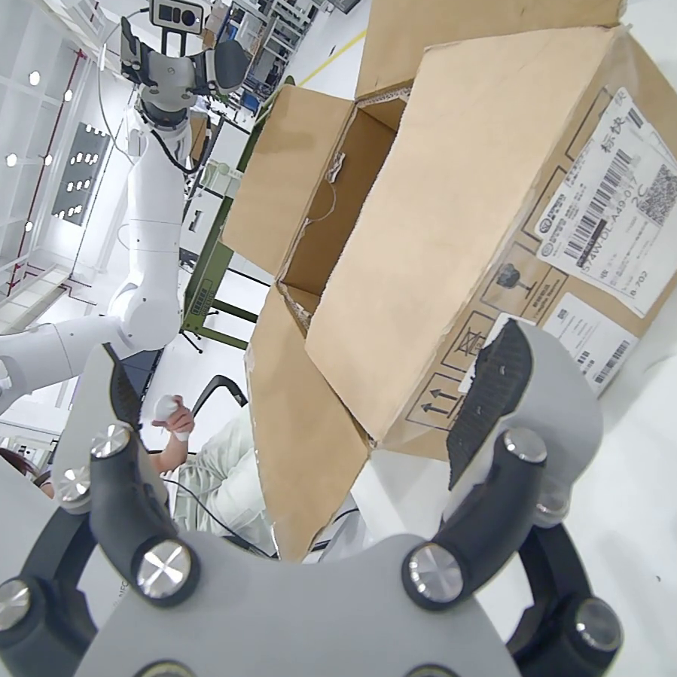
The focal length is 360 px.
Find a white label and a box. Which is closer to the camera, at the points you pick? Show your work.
White label: pixel (620, 197), depth ≈ 17.4 cm
Box: pixel (448, 189), depth ≈ 19.9 cm
Compare the depths: 17.4 < 19.9
Closer: white label
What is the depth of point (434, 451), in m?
0.21
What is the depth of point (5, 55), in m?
4.55
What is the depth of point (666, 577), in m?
0.18
